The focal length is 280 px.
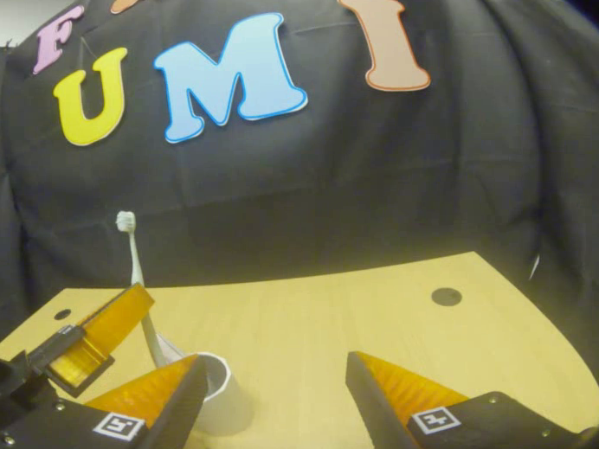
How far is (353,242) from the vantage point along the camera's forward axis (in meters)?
0.601

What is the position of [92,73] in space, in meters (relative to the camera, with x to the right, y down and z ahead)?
(-0.600, -0.533, 0.525)

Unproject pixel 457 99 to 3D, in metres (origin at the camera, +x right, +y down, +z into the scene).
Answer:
(0.349, -0.309, 0.470)

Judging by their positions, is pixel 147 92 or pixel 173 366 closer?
pixel 173 366

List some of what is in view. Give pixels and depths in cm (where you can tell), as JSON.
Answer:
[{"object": "white round cup", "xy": [222, 395], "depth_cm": 19.5}, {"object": "toothbrush", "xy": [135, 272]}, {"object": "light wood tabletop", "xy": [325, 324], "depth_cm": 39.4}]

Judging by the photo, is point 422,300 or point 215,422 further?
point 422,300

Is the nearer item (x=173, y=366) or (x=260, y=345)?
(x=173, y=366)

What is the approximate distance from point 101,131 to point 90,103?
0.419 ft

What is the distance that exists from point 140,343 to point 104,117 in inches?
26.06

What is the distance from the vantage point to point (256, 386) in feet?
0.946

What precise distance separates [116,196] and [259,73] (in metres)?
0.507

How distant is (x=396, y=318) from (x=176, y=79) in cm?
72.2

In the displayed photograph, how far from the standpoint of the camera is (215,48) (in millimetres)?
495

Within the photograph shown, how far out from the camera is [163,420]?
6.6cm

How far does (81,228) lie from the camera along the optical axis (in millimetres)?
654

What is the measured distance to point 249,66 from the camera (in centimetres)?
49.5

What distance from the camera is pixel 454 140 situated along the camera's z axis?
1.658ft

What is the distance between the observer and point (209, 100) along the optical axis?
0.532m
